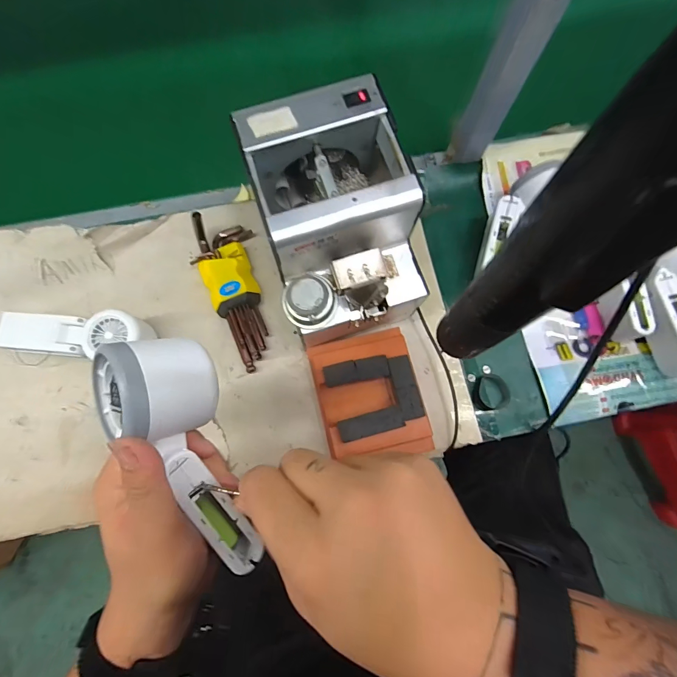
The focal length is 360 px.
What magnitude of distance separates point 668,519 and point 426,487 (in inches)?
56.83

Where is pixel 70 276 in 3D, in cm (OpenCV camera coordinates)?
(-30.7, -7.0, 40.8)

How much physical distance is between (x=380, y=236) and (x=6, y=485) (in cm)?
45.6

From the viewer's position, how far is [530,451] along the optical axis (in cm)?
48.4

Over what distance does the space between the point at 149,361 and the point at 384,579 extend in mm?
150

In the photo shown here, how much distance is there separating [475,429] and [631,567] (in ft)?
3.942

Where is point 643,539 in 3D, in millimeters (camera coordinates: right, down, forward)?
(934, 618, 1119)

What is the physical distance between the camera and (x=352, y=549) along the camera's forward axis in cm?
13.4

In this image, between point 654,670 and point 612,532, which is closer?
point 654,670

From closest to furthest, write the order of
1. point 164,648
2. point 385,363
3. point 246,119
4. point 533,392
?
point 164,648 → point 246,119 → point 385,363 → point 533,392

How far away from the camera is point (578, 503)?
3.749 feet

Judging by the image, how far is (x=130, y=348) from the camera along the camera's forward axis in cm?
18.8

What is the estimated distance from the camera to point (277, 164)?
0.316 meters

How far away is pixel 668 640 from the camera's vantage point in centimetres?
15.1

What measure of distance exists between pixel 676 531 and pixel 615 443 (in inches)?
12.02

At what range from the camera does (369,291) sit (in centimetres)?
32.2

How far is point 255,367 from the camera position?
391mm

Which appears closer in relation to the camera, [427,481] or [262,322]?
[427,481]

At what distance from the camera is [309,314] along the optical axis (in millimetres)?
309

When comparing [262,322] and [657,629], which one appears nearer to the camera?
[657,629]

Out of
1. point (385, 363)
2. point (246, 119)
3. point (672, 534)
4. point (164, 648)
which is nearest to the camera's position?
point (164, 648)

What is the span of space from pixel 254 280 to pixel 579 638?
1.236 feet

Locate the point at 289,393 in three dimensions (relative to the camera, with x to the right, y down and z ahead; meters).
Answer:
(-0.053, 0.061, 0.390)
